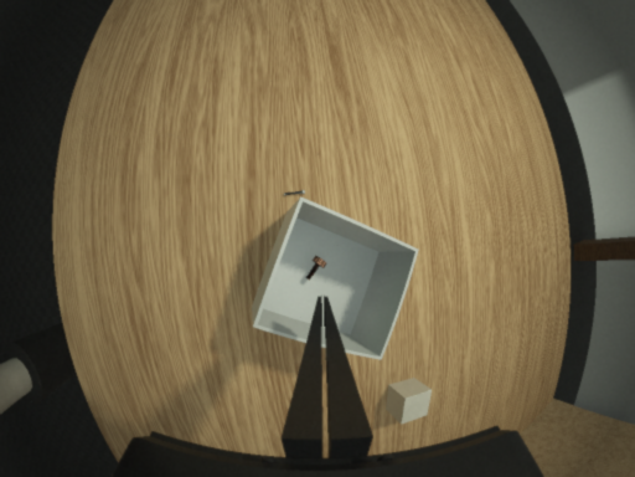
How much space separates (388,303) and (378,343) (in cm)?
3.8

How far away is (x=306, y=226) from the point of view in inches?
10.32

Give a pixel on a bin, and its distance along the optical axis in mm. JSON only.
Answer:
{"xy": [345, 278], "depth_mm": 270}

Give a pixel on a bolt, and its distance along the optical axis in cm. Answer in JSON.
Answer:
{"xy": [315, 266], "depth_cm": 25.3}

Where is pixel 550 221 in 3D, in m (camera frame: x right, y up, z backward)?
(0.537, 0.039, -0.415)

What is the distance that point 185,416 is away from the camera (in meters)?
0.215

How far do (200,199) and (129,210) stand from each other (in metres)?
0.082

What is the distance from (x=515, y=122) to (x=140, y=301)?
71.8cm

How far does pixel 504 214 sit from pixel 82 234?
605mm

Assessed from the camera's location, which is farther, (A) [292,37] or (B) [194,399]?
(A) [292,37]

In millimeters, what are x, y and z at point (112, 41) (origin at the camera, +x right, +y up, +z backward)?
(-298, 286, -203)

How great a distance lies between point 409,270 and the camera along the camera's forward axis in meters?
0.214

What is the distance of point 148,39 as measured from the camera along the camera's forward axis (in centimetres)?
22.0

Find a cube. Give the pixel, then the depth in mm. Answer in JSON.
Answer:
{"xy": [408, 400], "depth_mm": 244}

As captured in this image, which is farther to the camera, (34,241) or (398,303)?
(34,241)

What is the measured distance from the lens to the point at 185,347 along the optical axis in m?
0.224

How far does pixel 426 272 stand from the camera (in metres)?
0.303

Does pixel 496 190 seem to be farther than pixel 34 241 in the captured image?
No

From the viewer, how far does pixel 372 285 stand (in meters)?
0.267

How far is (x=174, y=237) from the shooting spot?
22.9 cm
